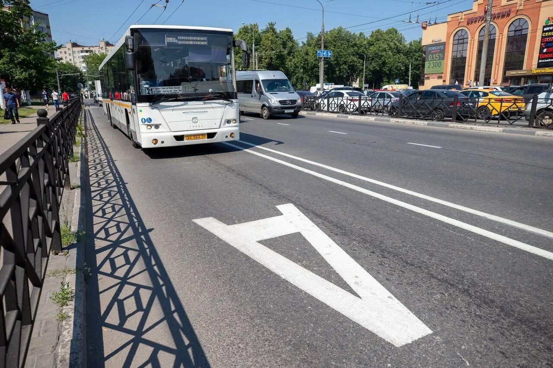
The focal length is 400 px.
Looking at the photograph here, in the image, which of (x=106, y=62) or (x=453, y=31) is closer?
(x=106, y=62)

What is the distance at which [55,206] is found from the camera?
4.04 meters

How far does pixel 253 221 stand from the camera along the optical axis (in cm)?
493

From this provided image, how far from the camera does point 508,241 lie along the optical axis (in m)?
4.09

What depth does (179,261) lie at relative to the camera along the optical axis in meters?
3.92

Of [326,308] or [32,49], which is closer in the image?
[326,308]

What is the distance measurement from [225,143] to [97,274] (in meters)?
8.63

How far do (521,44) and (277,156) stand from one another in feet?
180

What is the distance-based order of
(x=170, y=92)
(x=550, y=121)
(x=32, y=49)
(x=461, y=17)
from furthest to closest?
(x=461, y=17) > (x=32, y=49) > (x=550, y=121) > (x=170, y=92)

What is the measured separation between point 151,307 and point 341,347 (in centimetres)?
152

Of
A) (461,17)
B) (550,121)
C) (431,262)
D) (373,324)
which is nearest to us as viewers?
(373,324)

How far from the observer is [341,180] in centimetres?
689

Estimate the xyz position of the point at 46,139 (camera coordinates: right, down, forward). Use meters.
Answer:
(-2.77, -0.54, 4.75)

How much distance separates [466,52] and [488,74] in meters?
4.92

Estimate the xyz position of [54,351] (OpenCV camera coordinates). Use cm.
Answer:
(-134, 101, 239)

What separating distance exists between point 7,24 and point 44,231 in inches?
1695

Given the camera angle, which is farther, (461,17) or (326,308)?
(461,17)

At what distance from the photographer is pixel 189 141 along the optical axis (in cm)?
964

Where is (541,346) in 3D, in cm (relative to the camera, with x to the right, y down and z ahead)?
(169, 104, 253)

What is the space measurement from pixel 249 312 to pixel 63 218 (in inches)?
123

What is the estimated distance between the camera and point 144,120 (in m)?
9.12

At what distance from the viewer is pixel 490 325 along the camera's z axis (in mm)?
2756

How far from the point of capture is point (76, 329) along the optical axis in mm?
2621
